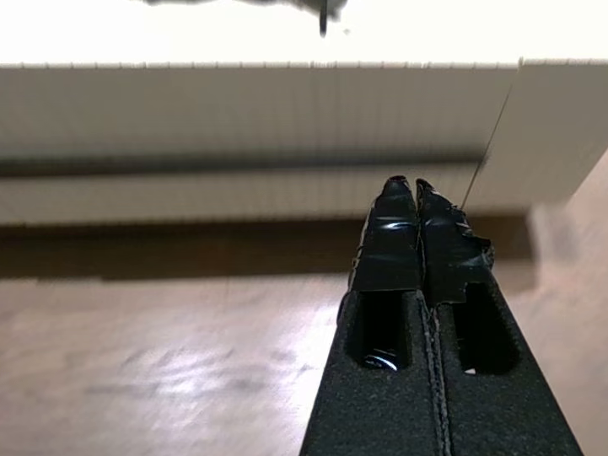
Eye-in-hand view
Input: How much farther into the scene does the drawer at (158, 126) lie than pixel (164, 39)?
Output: Depth-wise, the drawer at (158, 126) exceeds pixel (164, 39) by 8.0 cm.
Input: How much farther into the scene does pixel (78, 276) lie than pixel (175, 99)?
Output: Depth-wise, pixel (78, 276) exceeds pixel (175, 99) by 33.9 cm.
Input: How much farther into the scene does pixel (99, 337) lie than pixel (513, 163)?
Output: Depth-wise, pixel (99, 337) exceeds pixel (513, 163) by 20.3 cm.
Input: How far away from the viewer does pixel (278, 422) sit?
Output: The range from the camera to pixel (278, 422) is 75.9 cm.
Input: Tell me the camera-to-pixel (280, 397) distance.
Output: In this image, the depth of pixel (280, 397) is roughly 77.4 cm.
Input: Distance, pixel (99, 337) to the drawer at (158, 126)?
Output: Measured in 3D, the distance from pixel (99, 337) to the drawer at (158, 126) is 39.8 cm.
